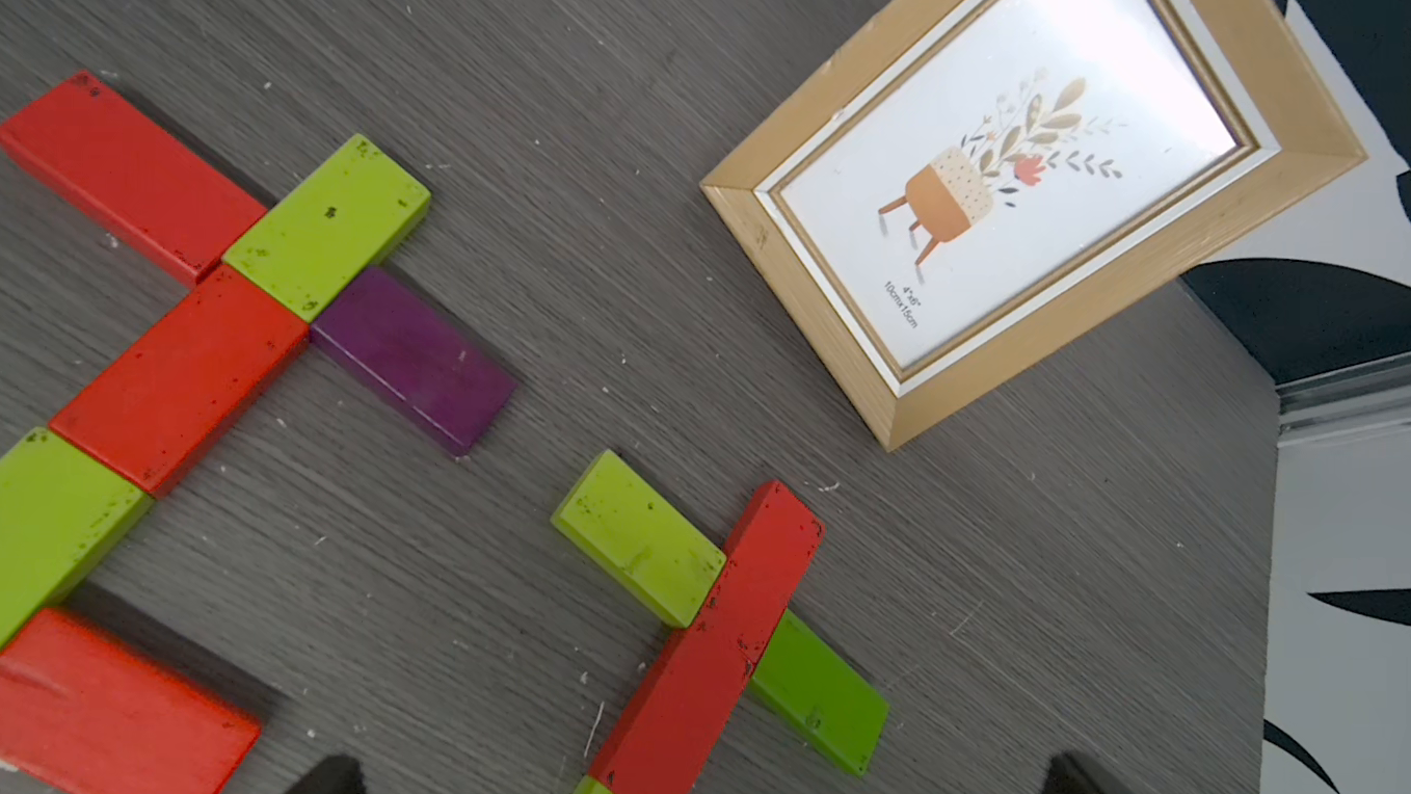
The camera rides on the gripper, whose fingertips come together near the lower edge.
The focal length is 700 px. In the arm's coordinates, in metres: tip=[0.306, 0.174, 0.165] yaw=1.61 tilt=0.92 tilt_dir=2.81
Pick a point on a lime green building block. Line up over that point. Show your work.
Lime green building block: pixel (342, 220)
Where the gripper would land: (511, 725)
Error right in the picture ≈ -0.075 m
Error up in the picture ≈ 0.140 m
Picture right, in the arm's axes = (cos(yaw), sin(yaw)) = (cos(1.61), sin(1.61)) = (-0.039, 0.999)
Picture up, in the arm's axes = (-sin(yaw), cos(yaw)) = (-0.999, -0.039)
Move = error right × picture right + error up × picture up = -0.075 × (-0.039, 0.999) + 0.140 × (-0.999, -0.039) = (-0.137, -0.080) m
Target = tip + move = (0.306, 0.174) + (-0.137, -0.080) = (0.169, 0.094) m
Length of the move = √((-0.137)² + (-0.080)²) = 0.159 m
Already lined up (within 0.02 m)? 0.159 ≥ 0.02, so no
